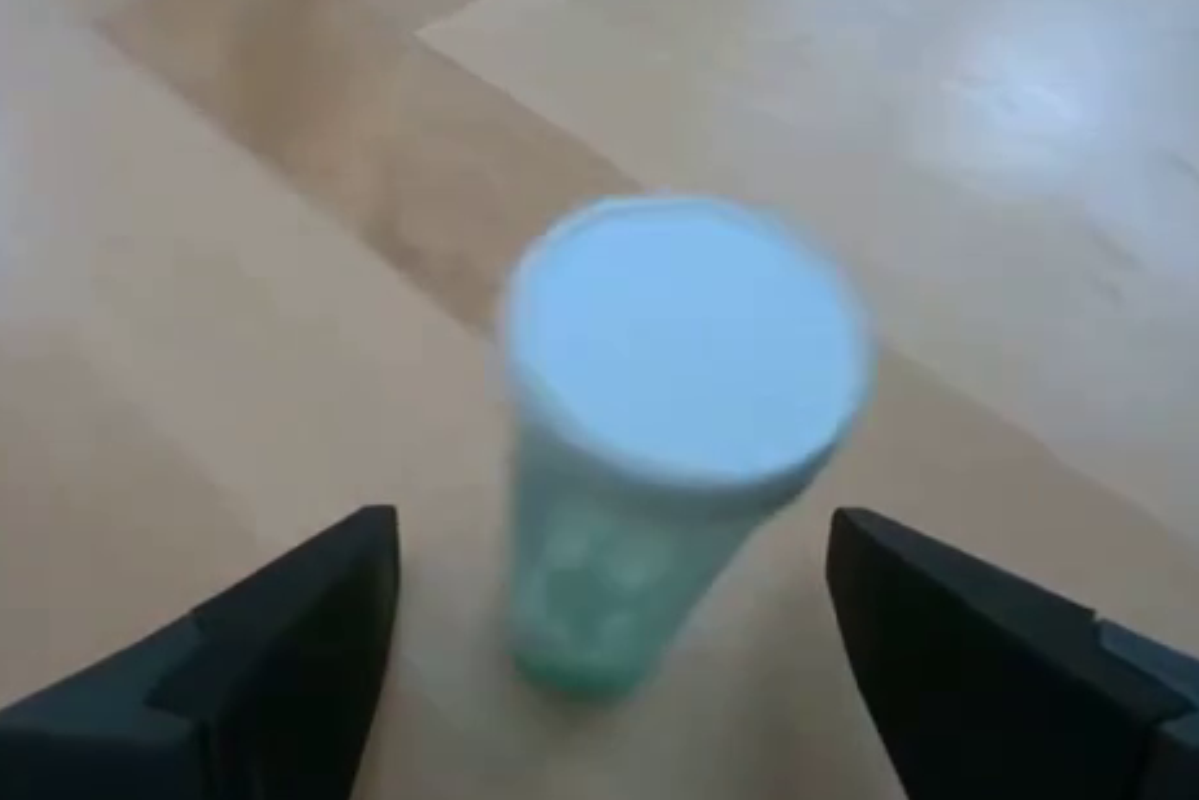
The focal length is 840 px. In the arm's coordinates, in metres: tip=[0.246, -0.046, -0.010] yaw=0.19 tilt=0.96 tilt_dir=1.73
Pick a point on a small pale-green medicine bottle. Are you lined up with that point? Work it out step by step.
Small pale-green medicine bottle: pixel (669, 438)
Going straight down, the gripper lands at: (622, 550)
Offset right in the image: about -0.004 m
Offset up in the image: about -0.017 m (measured in the arm's xy plane; from this camera angle, the point appears above the landing spot)
Image right, in the arm's axes = (cos(yaw), sin(yaw)) = (cos(0.19), sin(0.19)) = (0.982, 0.189)
Image up, in the arm's axes = (-sin(yaw), cos(yaw)) = (-0.189, 0.982)
Move = offset right * image right + offset up * image up = -0.004 * (0.982, 0.189) + (-0.017) * (-0.189, 0.982) = (-0.001, -0.017) m
New position = tip + move = (0.246, -0.046) + (-0.001, -0.017) = (0.245, -0.063) m
Length of the move = sqrt((-0.001)^2 + (-0.017)^2) = 0.017 m
Lined up (within 0.02 m)? 0.017 < 0.02, so yes
